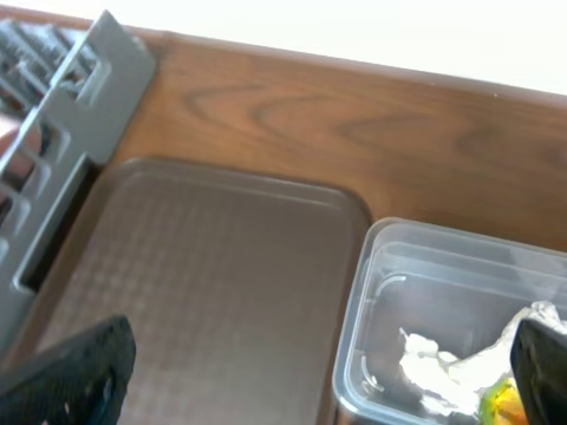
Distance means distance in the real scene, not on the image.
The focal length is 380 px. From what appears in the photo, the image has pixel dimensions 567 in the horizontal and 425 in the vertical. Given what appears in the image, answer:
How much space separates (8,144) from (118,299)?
0.168 metres

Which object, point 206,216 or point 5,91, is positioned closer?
point 206,216

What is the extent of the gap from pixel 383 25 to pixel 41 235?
411 mm

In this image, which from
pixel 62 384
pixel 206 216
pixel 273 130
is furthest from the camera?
pixel 273 130

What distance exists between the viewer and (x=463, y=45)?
1.269 feet

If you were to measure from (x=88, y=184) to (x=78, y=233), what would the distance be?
0.182ft

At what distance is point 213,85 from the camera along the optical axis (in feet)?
1.593

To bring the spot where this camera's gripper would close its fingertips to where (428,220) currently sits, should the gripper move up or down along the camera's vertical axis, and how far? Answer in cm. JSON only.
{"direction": "up", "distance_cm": 2.7}

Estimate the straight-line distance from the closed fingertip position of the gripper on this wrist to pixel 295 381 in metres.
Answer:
0.262

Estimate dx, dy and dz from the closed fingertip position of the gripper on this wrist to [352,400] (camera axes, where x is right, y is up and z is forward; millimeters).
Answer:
(34, -81, 138)

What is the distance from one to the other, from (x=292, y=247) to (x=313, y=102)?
0.182m

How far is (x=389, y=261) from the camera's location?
353mm

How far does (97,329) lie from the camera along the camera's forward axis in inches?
3.44

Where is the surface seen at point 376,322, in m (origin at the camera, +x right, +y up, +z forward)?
(0.084, -0.099, 0.339)

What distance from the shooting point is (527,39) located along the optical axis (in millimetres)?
354

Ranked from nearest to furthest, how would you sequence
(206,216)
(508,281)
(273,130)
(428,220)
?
(508,281) → (428,220) → (206,216) → (273,130)

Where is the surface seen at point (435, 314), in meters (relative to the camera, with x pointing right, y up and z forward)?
(0.136, -0.092, 0.333)

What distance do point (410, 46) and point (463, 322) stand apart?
0.296m

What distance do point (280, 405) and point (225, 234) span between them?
16.9 centimetres

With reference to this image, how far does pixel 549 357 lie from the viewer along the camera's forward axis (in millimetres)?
75

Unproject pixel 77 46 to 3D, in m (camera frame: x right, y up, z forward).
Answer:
(-0.205, 0.166, 0.399)

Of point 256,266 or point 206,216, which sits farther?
point 206,216

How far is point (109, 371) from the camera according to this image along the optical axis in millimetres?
90

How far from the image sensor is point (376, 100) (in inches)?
17.36

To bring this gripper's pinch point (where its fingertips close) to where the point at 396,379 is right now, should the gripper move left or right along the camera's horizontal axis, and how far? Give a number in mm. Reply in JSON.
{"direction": "right", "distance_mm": 87}

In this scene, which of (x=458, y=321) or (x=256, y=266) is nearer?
(x=458, y=321)

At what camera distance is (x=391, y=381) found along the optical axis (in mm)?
316
